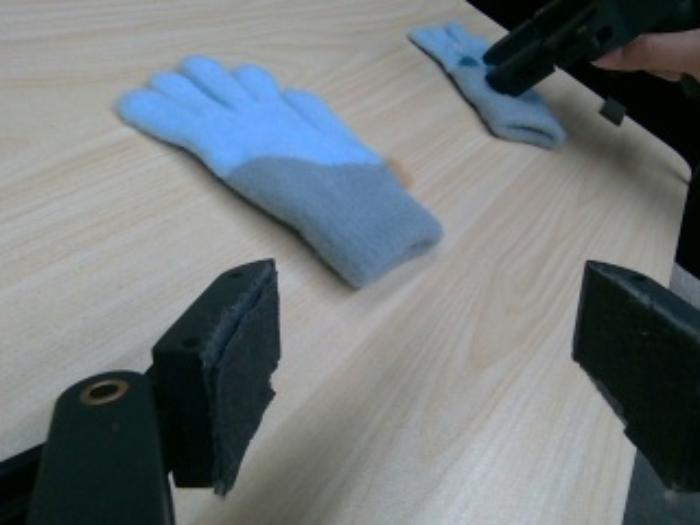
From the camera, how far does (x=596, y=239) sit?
26.0 centimetres

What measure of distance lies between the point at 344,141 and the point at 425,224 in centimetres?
5.8

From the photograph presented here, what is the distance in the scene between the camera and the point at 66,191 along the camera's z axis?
0.163 m

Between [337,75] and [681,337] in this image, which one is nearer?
[681,337]

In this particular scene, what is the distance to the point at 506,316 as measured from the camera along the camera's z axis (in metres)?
0.196

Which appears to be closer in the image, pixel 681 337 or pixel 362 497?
pixel 681 337

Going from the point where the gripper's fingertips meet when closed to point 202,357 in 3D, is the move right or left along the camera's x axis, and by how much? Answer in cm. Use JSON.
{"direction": "left", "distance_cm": 3.9}

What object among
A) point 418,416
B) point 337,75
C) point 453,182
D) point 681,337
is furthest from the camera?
point 337,75

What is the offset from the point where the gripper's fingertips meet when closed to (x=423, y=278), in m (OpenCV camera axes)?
(0.012, -0.001, 0.081)

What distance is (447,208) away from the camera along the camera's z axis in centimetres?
22.9

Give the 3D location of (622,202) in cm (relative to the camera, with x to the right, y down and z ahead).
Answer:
(18.0, -4.0, 30.0)

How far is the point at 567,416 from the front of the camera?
0.567 ft

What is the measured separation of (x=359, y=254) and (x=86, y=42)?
15.6 cm

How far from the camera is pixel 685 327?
0.222 ft

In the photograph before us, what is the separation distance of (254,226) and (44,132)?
79 mm

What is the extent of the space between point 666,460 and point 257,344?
7.1 centimetres

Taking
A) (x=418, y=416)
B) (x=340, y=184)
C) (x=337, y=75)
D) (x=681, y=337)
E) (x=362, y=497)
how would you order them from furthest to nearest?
(x=337, y=75)
(x=340, y=184)
(x=418, y=416)
(x=362, y=497)
(x=681, y=337)

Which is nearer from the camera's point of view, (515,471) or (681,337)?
(681,337)

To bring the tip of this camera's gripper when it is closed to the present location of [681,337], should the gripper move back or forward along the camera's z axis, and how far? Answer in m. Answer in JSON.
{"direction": "back", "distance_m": 0.044}

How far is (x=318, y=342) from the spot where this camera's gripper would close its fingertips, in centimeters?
5.8

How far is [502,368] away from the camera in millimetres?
177

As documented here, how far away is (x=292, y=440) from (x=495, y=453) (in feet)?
0.223

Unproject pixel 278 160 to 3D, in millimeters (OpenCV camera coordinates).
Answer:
(-27, -39, 187)

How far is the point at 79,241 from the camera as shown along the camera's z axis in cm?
15.3

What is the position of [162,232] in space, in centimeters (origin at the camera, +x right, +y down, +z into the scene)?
(-6.3, -1.0, 16.5)

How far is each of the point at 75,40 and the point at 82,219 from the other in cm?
10.2

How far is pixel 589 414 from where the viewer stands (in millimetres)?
177
